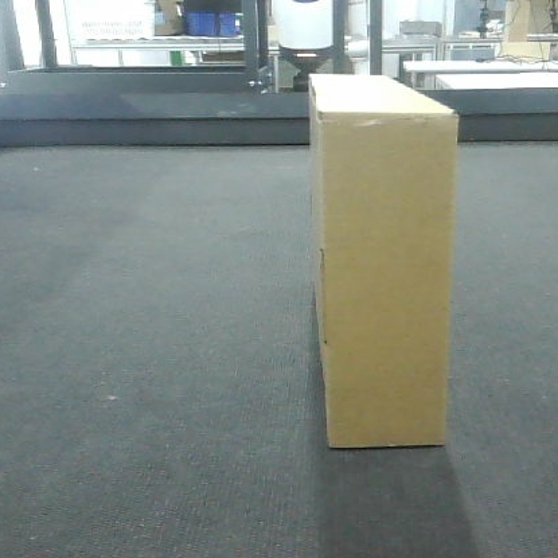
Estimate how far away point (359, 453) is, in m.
0.307
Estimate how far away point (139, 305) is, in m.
0.497
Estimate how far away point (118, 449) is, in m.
0.324
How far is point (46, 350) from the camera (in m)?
0.431
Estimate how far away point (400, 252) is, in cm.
27.2
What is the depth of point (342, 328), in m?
0.285
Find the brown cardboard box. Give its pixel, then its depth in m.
(385, 145), 0.256 m
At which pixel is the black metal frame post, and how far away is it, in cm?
(256, 75), 177.4 cm
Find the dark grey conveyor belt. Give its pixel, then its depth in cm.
(105, 382), 38.9 cm
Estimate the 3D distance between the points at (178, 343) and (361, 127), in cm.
22.7
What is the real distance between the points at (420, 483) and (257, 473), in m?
0.074
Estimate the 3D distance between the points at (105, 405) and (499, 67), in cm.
333.9
